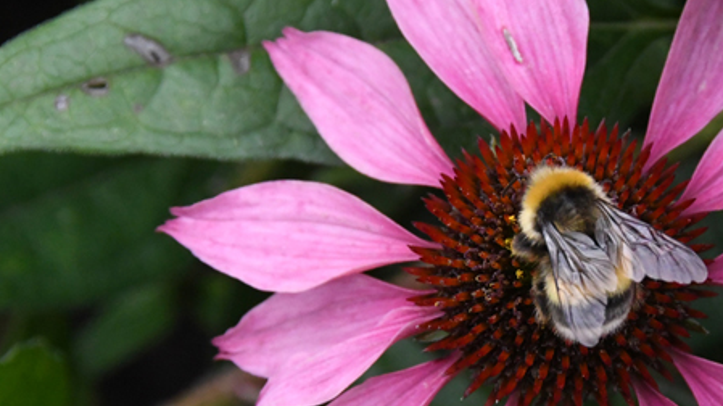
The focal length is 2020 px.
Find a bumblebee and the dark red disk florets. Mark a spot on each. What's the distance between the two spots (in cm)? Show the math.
Bumblebee: pixel (591, 255), depth ~ 22.6 cm
Dark red disk florets: pixel (504, 282), depth ~ 24.1 cm
Gap in the image plane ~ 1.0 cm
Depth gap = 24.1 - 22.6 = 1.5 cm
Distance = sqrt(gap in the image plane**2 + depth gap**2) = sqrt(1.0**2 + 1.5**2) = 1.8 cm
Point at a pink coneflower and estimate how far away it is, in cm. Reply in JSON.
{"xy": [493, 305], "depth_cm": 24.2}
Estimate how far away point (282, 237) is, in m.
0.233
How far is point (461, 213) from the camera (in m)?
0.244
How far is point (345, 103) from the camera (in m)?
0.236
